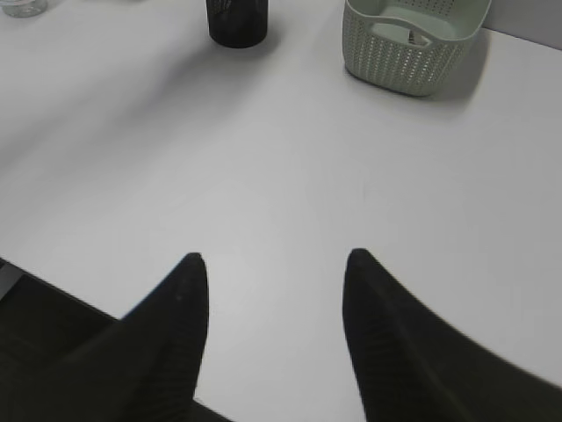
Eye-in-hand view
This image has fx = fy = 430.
Where does the basket at <399, 62> sit laterally compared with the fingertips?
It comes to 141 mm right.

How far must the end effector move forward until its tips are level with the basket at <399, 62>?
About 392 mm, forward only.

in gripper frame, up/down to the basket at <399, 62>?
That's 8 mm up, gripper frame.

